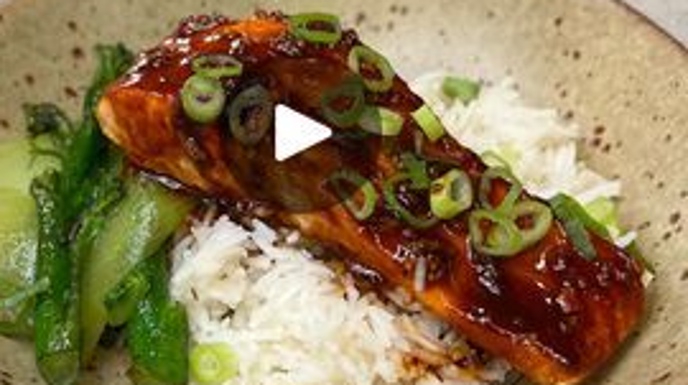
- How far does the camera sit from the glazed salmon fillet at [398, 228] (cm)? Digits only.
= 45.2
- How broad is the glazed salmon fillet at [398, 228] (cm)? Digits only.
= 4.5
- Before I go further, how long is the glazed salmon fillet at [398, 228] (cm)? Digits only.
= 14.5
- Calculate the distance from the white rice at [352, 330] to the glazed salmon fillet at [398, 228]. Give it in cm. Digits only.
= 2.9
